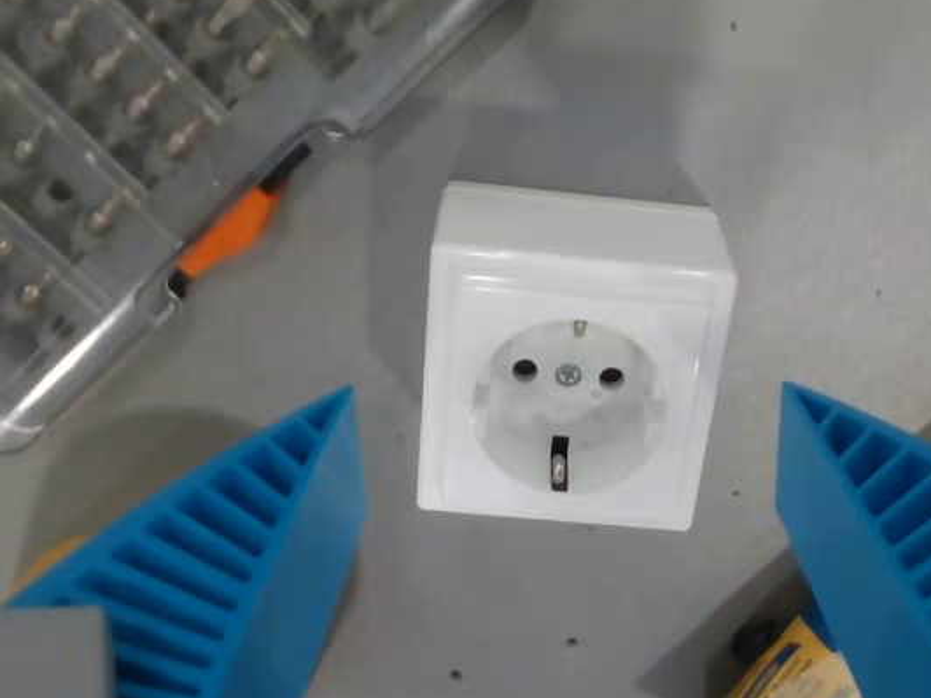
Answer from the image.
open gripper how much for the white socket @ (581, 308) (cm)?
6.0 centimeters
Let me know the depth of the white socket @ (581, 308). [cm]
20.9 centimeters
